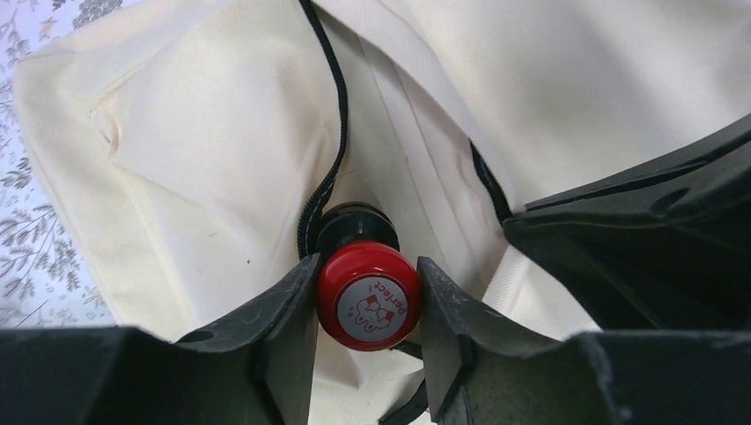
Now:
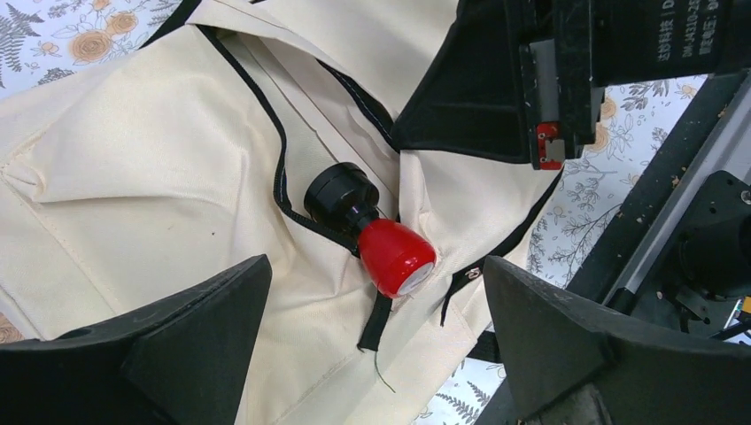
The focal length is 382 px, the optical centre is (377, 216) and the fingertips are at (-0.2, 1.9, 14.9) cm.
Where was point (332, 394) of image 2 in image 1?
out of view
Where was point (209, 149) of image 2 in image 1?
[267, 155]
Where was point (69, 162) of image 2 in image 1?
[139, 128]
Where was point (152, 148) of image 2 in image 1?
[216, 137]
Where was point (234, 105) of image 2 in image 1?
[312, 97]
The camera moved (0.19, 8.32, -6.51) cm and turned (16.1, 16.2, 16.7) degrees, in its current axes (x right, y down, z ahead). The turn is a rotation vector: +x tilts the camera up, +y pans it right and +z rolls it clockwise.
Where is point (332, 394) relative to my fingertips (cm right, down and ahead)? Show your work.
Same point in image 1: out of view, so can't triangulate
Depth by eye ≈ 22.5 cm
Right of the camera = (x − centre x) × depth ÷ focal length = (332 − 377) × 22.5 ÷ 382 = -2.7 cm
Down from the camera = (y − centre y) × depth ÷ focal length = (394 − 216) × 22.5 ÷ 382 = 10.5 cm
Offset = (right, down, depth) − fingertips = (-2.7, 10.5, 22.5) − (-0.2, 1.9, 14.9) = (-2.5, 8.6, 7.6) cm
Is that point where the fingertips would close? no
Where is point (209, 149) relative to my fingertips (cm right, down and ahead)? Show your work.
Same point in image 1: (267, 155)
Lens distortion: small
Corrected for the turn = (267, 155) rotated by (-16.1, -16.2, -16.7) degrees = (137, 318)
Parallax in y = 318 − 149 = 169 px
Pixels from centre = 318 − 216 = 102 px
Depth = (focal length × move down − pixels from centre × move ahead) ÷ parallax = (382 × 8.32 − 102 × (-6.51)) ÷ 169 = (3178.24 − (-664.02)) ÷ 169 = 3842.26 ÷ 169 = 22.7 cm
Right of the camera = (x − centre x) × depth ÷ focal length = (209 − 377) × 22.7 ÷ 382 = -10.0 cm
Down from the camera = (y − centre y) × depth ÷ focal length = (149 − 216) × 22.7 ÷ 382 = -4.0 cm
Offset = (right, down, depth) − fingertips = (-10.0, -4.0, 22.7) − (-0.2, 1.9, 14.9) = (-9.8, -5.9, 7.8) cm
Is that point where the fingertips would close? no
